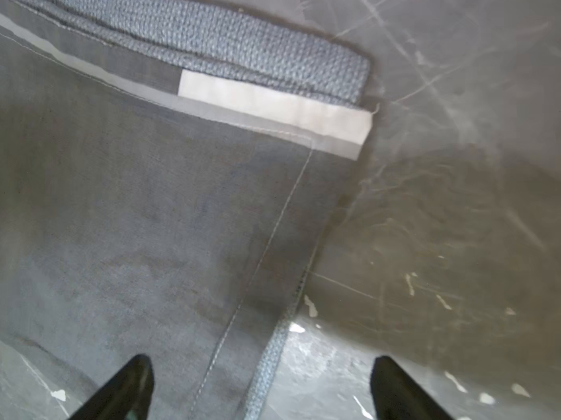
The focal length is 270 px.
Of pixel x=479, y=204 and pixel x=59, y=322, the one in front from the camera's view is pixel x=479, y=204.
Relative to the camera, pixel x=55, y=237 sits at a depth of 14.3 cm.
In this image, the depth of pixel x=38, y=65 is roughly 14.5 cm.
